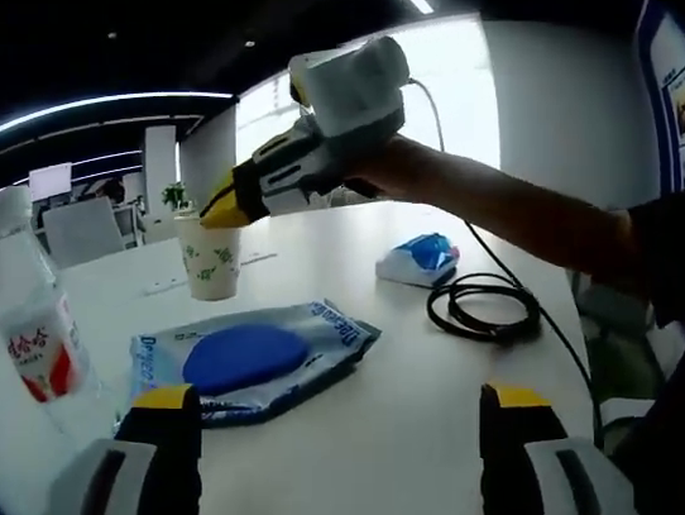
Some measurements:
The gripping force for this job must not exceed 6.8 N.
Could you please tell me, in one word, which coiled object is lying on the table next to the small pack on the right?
Cable
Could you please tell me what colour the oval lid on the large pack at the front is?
Dark blue
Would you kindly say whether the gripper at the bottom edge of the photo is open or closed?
It is open
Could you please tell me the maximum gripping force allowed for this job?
The maximum gripping force allowed is 6.8 N.
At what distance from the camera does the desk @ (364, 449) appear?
About 0.131 m.
